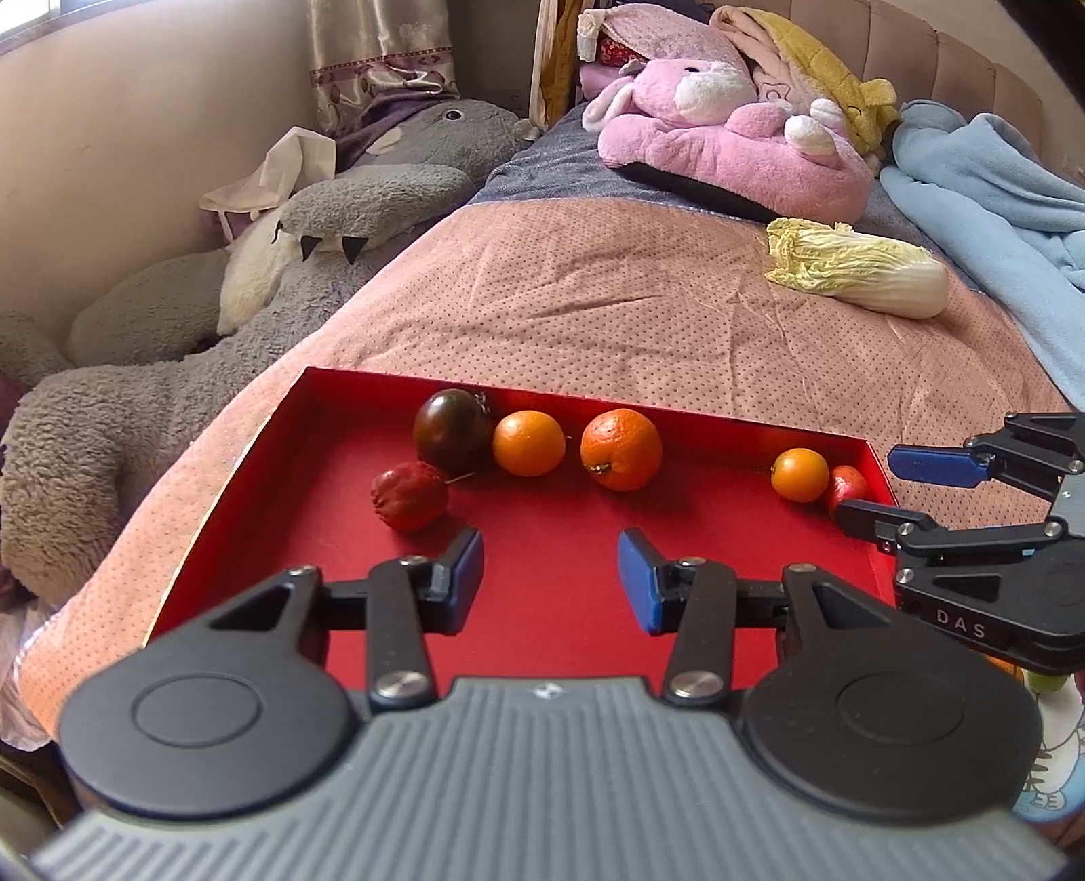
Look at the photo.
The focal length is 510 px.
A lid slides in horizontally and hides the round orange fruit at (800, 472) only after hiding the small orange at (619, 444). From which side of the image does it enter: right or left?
left
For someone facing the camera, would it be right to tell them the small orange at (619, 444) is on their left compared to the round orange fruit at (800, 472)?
no
